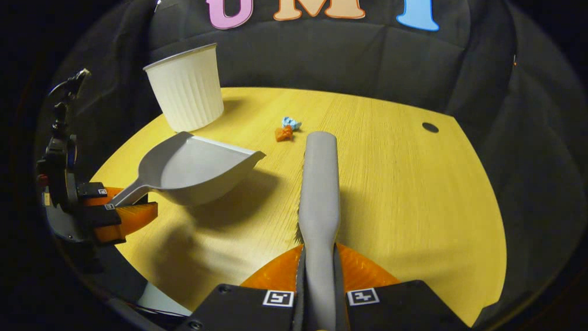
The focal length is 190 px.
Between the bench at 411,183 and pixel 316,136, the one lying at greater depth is the bench at 411,183.
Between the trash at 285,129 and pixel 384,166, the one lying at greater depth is the trash at 285,129.
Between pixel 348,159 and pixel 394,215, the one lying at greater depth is pixel 348,159.
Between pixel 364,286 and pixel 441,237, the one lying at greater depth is pixel 441,237.
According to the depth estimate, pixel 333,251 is 113 mm from the camera.
